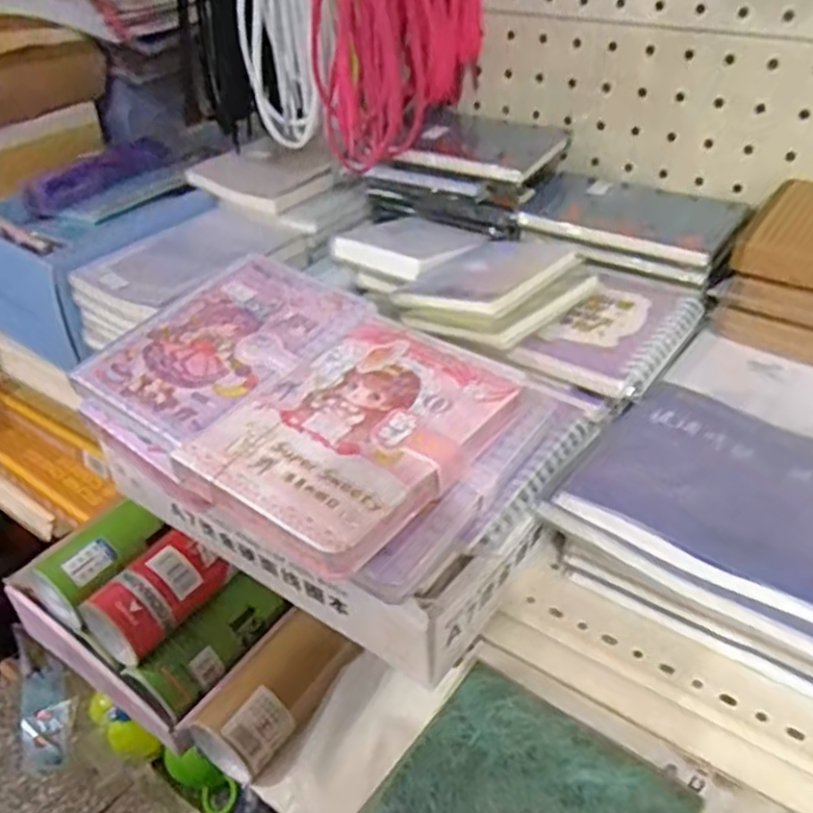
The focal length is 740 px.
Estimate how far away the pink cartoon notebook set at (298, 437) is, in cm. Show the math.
Edges: (157, 313), (448, 493)
Physical size ≈ 17.7 cm
Apparent size = sqrt((448 - 157)^2 + (493 - 313)^2) = 342 px
Distance = focal length * physical size / apparent size = 740 * 17.7 / 342 = 38.3 cm
